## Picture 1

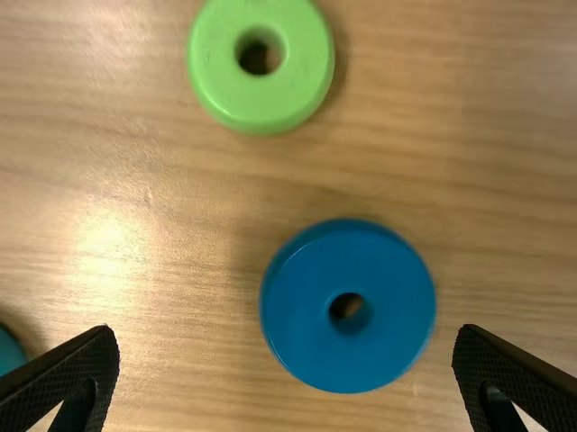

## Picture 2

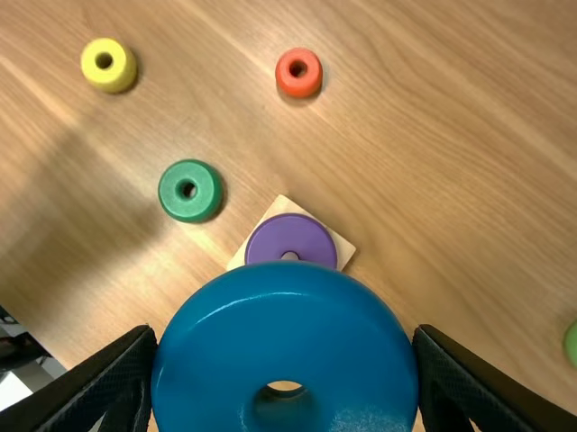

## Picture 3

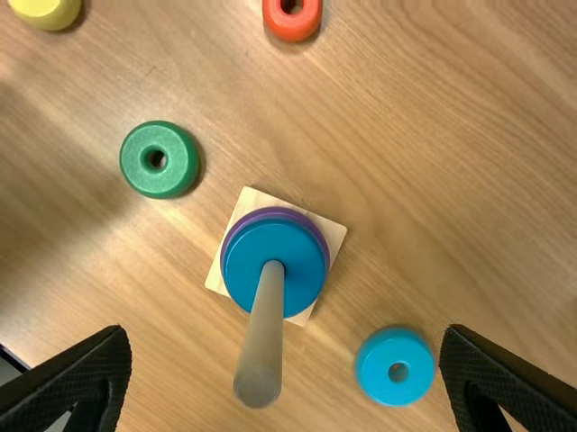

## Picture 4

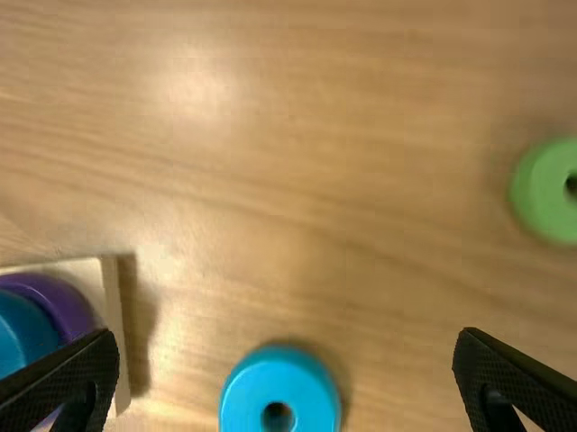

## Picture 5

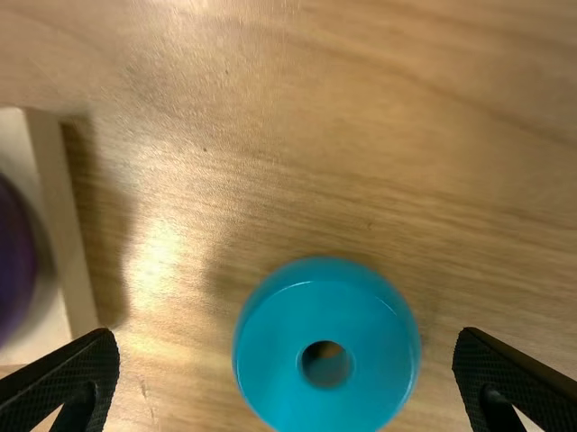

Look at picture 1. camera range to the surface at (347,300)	0.143 meters
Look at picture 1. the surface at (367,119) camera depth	0.140 meters
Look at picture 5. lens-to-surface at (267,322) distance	0.109 meters
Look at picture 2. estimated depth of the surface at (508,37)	0.327 meters
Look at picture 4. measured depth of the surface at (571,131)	0.183 meters
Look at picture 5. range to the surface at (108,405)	0.091 meters
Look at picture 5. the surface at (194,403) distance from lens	0.138 meters
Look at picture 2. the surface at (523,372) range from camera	0.315 meters
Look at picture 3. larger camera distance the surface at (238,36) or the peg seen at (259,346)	the surface at (238,36)
